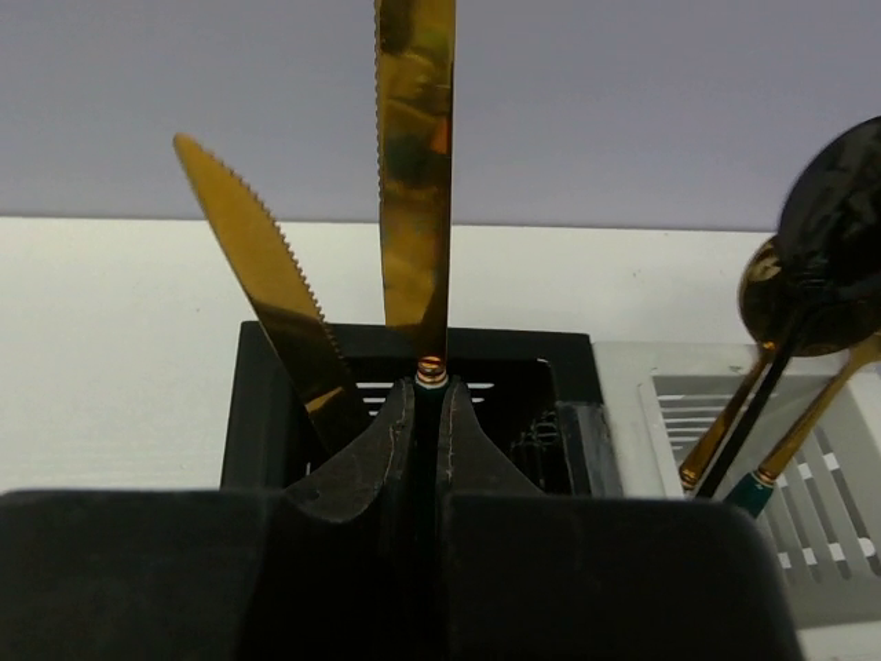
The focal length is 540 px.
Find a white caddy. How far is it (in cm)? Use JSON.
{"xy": [826, 455], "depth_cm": 18.8}
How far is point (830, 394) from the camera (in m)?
0.185
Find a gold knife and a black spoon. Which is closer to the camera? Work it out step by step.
Gold knife: at (413, 167), depth: about 10.4 cm
Black spoon: at (841, 262), depth: about 14.3 cm
Depths: 10.4 < 14.3
Answer: gold knife
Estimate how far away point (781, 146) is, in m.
0.333
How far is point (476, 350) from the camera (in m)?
0.165
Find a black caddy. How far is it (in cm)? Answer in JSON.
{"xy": [277, 400], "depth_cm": 14.4}
